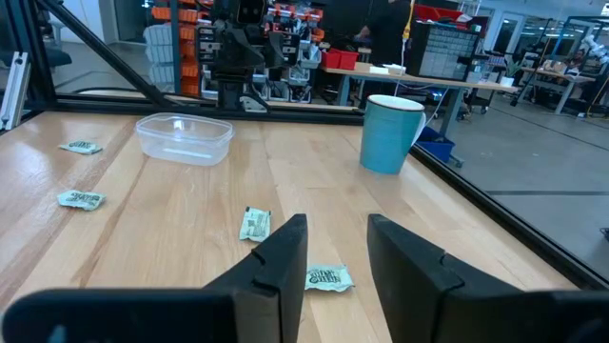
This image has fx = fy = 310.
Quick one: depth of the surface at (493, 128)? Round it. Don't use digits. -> one hundred sixty-seven inches
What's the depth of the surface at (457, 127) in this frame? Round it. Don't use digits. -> one hundred sixty-one inches
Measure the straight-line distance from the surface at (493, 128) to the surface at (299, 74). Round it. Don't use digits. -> one hundred thirty-one inches
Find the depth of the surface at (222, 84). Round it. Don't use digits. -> twenty-six inches
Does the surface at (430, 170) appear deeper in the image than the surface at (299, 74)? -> nope
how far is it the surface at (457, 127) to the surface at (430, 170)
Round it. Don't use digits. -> one hundred fifty-six inches
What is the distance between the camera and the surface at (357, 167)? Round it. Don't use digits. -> twenty-two inches
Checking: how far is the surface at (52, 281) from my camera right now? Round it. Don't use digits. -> ten inches
